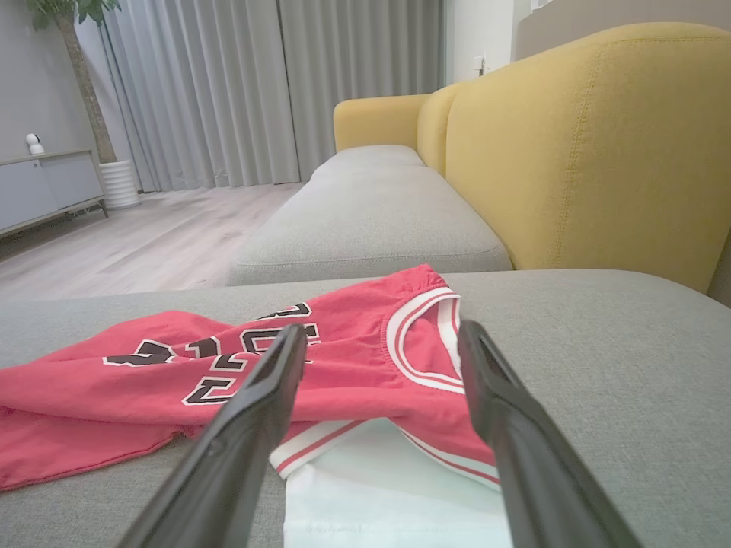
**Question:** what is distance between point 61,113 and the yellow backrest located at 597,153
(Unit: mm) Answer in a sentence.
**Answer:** The segment joining point 61,113 and the yellow backrest located at 597,153 has a length of 3782 mm.

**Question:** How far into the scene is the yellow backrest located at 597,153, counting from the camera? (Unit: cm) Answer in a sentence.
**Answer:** The distance from the camera to the yellow backrest located at 597,153 is 55.5 cm.

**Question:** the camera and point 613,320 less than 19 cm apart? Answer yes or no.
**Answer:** No.

